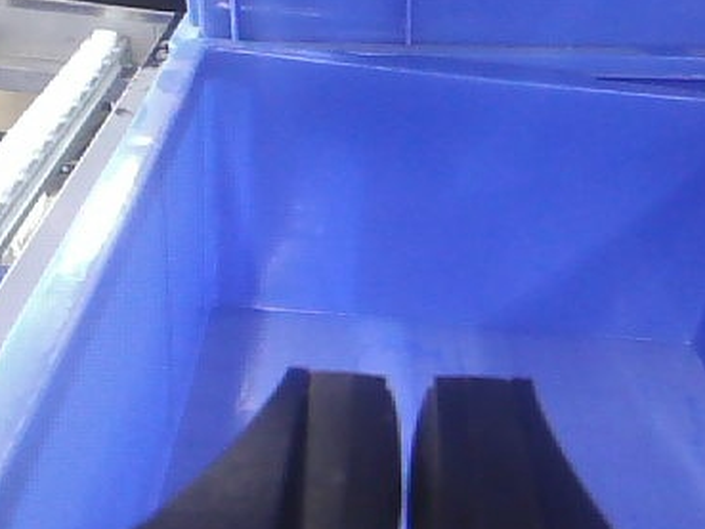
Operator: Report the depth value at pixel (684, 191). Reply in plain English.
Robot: Close to 21.7 in.
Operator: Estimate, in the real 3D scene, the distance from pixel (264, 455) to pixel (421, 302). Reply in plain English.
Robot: I get 19.6 in.
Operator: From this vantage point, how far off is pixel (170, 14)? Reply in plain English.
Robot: It's 39.8 in away.
